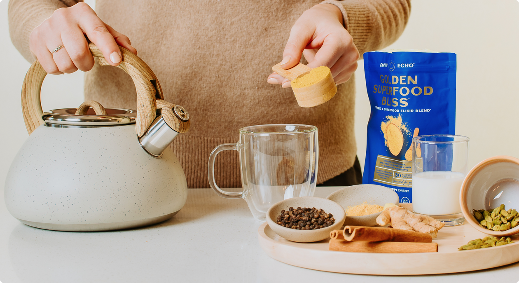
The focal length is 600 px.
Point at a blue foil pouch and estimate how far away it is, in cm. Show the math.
Position in the image: (405, 111)
Endpoints: (384, 185), (421, 52)
Apparent size = sqrt((421 - 384)^2 + (185 - 52)^2) = 138 px
Real size: about 19.8 cm
Distance from the camera = focal length * real size / apparent size = 600 * 19.8 / 138 = 86.1 cm
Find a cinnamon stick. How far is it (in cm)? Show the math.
Position in the image: (382, 247)
Endpoints: (329, 245), (437, 248)
Apparent size = sqrt((437 - 329)^2 + (248 - 245)^2) = 108 px
Real size: about 11.3 cm
Distance from the camera = focal length * real size / apparent size = 600 * 11.3 / 108 = 62.8 cm
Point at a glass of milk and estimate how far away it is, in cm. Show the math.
Position in the image: (438, 176)
Endpoints: (438, 219), (439, 134)
Apparent size = sqrt((439 - 438)^2 + (219 - 134)^2) = 85 px
Real size: about 10.5 cm
Distance from the camera = focal length * real size / apparent size = 600 * 10.5 / 85 = 74.1 cm
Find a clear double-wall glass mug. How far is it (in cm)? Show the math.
Position in the image: (272, 164)
Endpoints: (215, 191), (317, 143)
Apparent size = sqrt((317 - 215)^2 + (191 - 143)^2) = 113 px
Real size: about 14.4 cm
Distance from the camera = focal length * real size / apparent size = 600 * 14.4 / 113 = 76.5 cm
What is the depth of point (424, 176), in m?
0.747
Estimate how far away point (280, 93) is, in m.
1.052
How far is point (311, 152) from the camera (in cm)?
77.9
